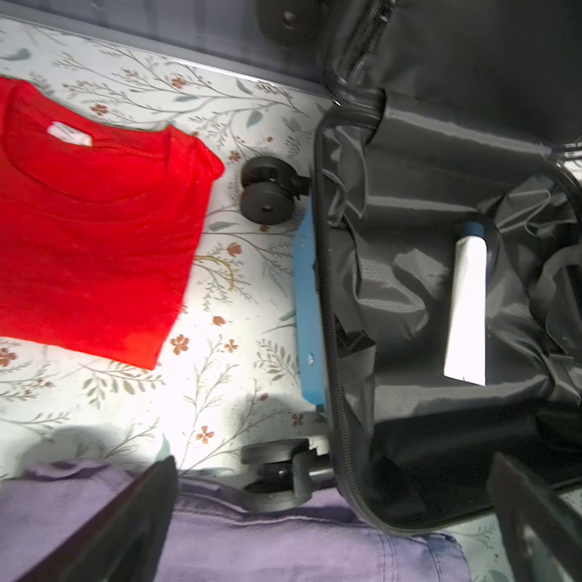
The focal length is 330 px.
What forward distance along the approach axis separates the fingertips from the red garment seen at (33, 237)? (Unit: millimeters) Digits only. 202
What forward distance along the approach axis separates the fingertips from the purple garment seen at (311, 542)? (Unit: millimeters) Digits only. 85
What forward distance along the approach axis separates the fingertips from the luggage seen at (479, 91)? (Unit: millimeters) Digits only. 300
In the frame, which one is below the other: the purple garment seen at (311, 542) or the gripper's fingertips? the purple garment seen at (311, 542)
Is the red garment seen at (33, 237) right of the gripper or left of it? left
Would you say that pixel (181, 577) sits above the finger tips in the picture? no
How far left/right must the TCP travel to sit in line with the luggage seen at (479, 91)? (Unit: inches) right by 5.8
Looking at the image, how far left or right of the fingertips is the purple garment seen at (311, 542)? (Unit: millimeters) left by 15
